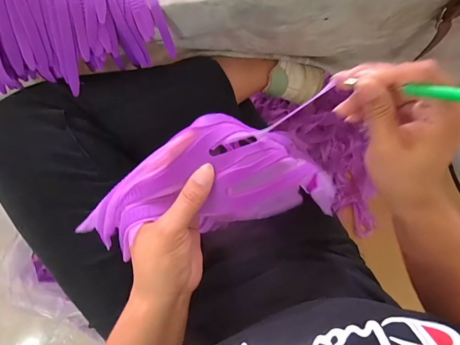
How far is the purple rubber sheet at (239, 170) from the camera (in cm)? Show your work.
Endpoints: (76, 231), (327, 174)
Physical span: about 22.7 cm
Span in pixels = sqrt((327 - 76)^2 + (231 - 174)^2) = 257 px
Focal length: about 310 px
Depth = focal length * physical span / span in pixels = 310 * 22.7 / 257 = 27.4 cm
